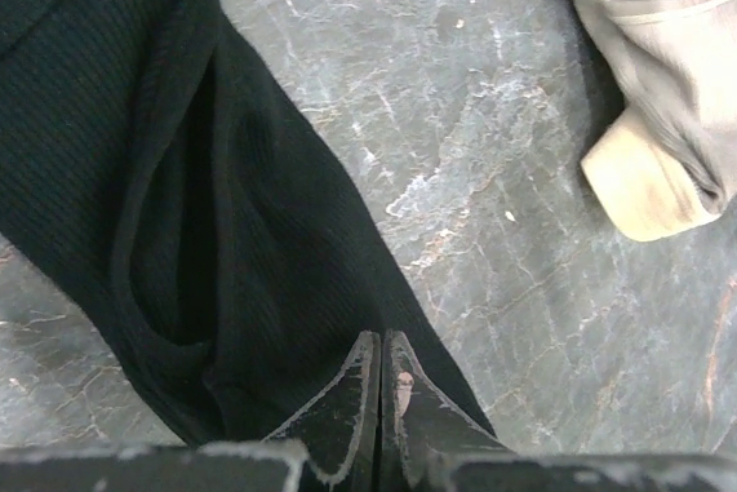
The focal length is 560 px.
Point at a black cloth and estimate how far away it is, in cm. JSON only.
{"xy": [67, 78], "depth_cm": 12.1}
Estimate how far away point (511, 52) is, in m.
0.222
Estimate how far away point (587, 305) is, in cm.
25.8
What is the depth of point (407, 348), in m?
0.128
